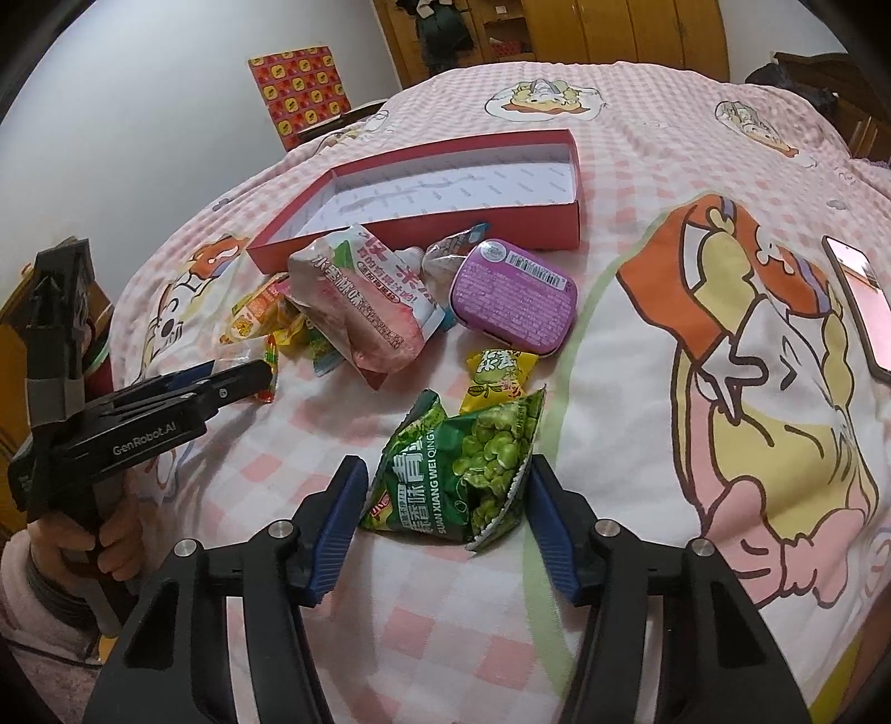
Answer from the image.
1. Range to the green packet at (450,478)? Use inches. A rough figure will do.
About 4 in.
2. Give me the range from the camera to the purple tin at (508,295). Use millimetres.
It's about 153 mm away.
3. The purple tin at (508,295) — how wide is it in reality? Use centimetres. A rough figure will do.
Just about 6 cm.
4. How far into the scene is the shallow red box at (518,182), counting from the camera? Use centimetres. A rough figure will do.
That's 26 cm.
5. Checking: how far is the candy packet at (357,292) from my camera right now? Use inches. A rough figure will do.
It's 5 in away.
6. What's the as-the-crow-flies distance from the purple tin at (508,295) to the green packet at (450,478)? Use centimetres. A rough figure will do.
Approximately 9 cm.
